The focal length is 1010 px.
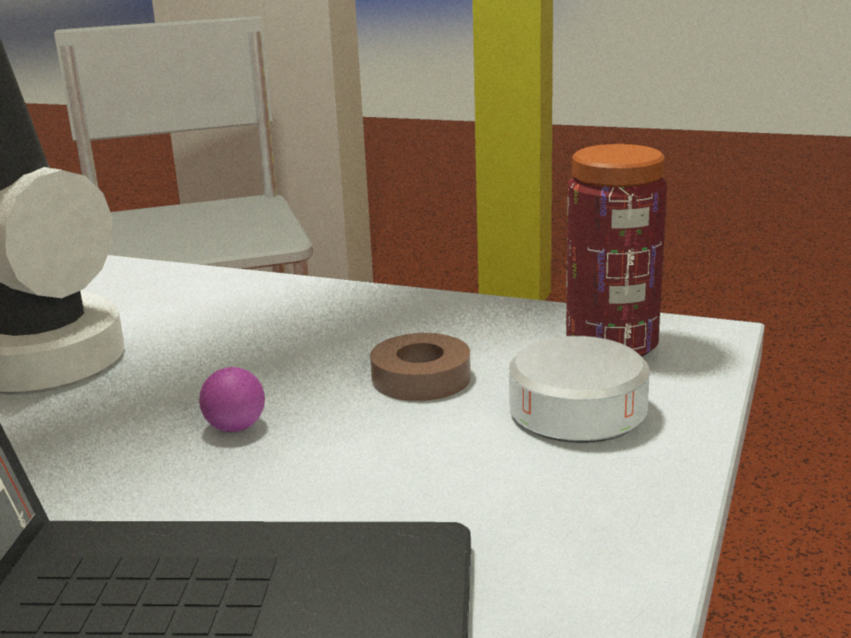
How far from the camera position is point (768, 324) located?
264.8cm

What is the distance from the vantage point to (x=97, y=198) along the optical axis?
691 millimetres

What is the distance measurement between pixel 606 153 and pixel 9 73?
387mm

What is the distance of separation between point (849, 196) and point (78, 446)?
3.575 m

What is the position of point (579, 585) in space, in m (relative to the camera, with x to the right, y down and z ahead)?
(0.072, 0.125, 0.474)

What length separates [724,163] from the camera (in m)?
4.189

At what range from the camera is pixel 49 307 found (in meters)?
0.692

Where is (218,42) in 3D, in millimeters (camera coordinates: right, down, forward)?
(-436, -584, 2133)

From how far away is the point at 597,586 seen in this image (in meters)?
0.473

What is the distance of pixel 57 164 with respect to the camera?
183.33 inches

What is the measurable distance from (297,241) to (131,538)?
1.493 metres

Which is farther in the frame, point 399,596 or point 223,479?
point 223,479

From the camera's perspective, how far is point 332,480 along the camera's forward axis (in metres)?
0.569

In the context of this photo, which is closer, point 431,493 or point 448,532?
point 448,532

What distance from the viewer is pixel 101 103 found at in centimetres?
211.3

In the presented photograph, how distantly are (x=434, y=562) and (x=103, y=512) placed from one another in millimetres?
193

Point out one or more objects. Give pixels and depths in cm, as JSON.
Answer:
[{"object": "ball", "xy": [231, 399], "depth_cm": 60.3}, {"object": "jar", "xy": [616, 245], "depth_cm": 65.7}]

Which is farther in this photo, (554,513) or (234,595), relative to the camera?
(554,513)
